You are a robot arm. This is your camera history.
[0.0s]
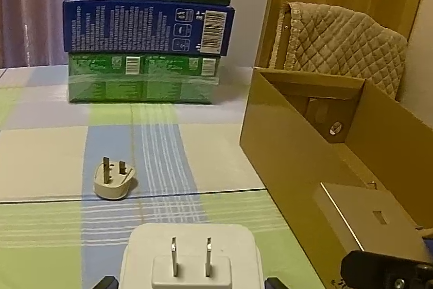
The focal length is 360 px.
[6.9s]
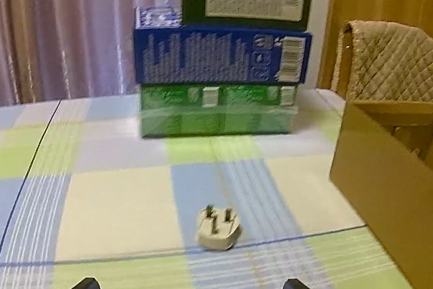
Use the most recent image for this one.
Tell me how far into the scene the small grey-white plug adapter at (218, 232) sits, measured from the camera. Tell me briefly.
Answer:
40.0cm.
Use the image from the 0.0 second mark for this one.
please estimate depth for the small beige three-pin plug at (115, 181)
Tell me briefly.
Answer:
About 42.9cm from the camera.
